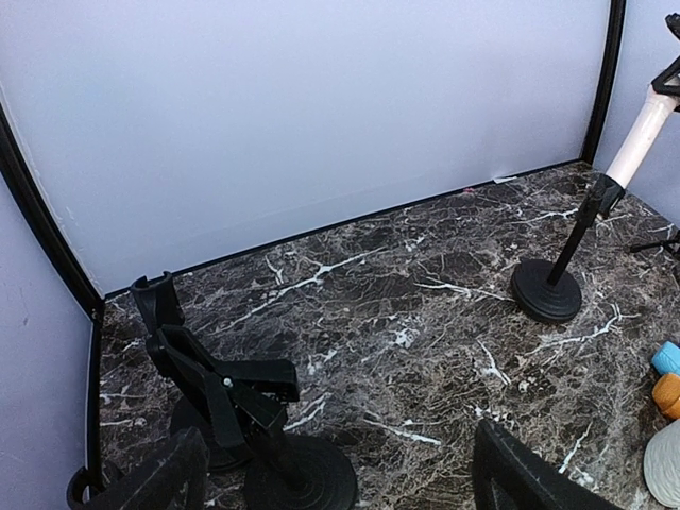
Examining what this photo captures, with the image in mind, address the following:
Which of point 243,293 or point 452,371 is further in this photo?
point 243,293

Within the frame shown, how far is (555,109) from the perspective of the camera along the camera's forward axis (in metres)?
0.676

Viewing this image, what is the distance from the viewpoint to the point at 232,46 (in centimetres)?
40.8

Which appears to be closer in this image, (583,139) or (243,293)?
(243,293)

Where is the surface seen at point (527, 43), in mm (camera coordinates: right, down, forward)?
(377, -411, 549)

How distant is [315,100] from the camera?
0.497m

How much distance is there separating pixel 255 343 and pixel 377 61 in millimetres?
436

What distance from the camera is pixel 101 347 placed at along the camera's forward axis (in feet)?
1.458

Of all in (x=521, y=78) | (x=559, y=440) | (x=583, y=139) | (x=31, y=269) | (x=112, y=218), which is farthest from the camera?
(x=583, y=139)

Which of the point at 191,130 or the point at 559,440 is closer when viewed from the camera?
the point at 559,440

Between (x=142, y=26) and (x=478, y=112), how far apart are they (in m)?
0.573

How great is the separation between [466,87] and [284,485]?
64.8 centimetres

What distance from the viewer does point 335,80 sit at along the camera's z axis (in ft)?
1.599

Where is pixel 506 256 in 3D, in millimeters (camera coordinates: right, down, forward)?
(274, 0, 529)

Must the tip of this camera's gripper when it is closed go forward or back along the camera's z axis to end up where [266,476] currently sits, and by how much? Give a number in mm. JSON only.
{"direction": "forward", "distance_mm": 210}

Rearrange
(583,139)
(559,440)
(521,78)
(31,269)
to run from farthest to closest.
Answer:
(583,139), (521,78), (31,269), (559,440)

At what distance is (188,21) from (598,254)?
0.715m

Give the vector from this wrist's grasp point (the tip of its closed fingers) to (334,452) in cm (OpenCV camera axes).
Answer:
(0.0, 13.6, 22.9)

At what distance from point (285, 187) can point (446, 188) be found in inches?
13.04

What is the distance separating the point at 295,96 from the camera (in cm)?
48.3

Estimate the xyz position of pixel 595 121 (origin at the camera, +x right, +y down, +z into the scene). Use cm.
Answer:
(68.7, -35.1, 73.2)

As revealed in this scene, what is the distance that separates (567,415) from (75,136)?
0.703m

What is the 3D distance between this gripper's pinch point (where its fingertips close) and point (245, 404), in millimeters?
74

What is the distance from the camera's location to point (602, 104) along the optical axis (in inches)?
27.33

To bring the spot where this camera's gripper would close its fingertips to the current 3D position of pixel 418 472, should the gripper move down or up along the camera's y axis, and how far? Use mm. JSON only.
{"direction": "down", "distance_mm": 158}

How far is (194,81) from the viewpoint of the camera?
418mm

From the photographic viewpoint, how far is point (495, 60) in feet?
1.811
